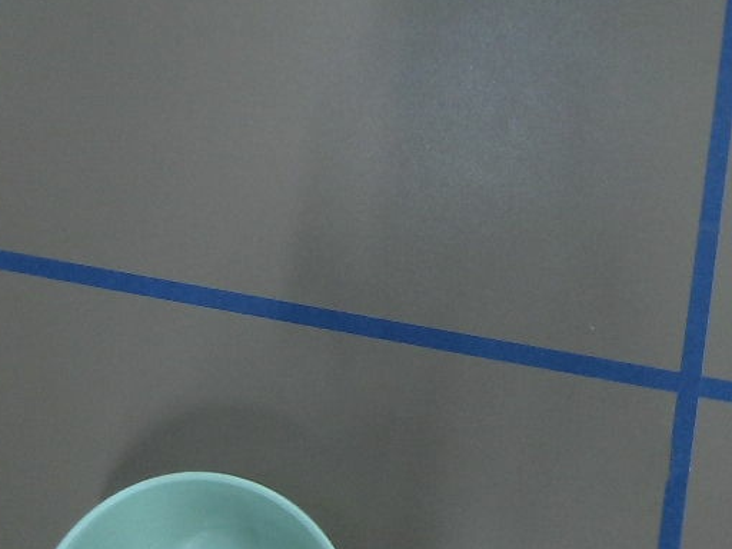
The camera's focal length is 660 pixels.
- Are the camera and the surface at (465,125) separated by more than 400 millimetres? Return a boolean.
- False
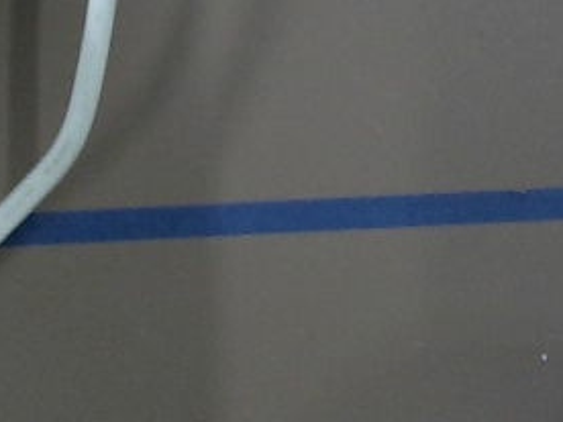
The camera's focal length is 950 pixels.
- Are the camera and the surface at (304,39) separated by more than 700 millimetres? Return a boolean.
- False
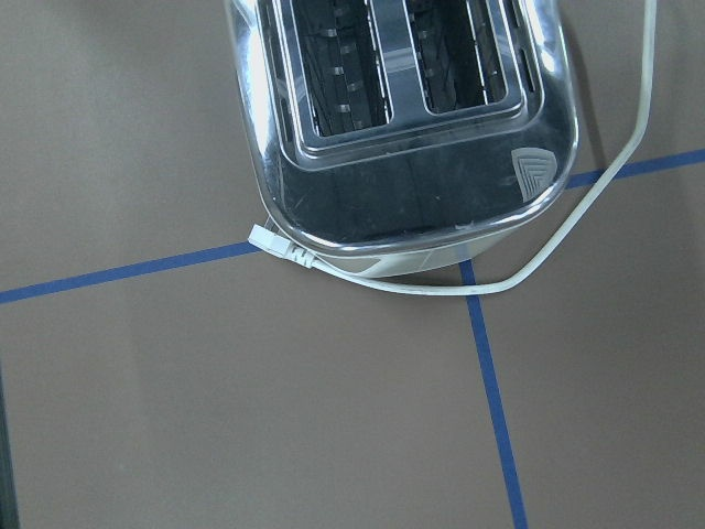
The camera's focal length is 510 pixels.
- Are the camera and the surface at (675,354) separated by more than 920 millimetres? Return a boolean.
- False
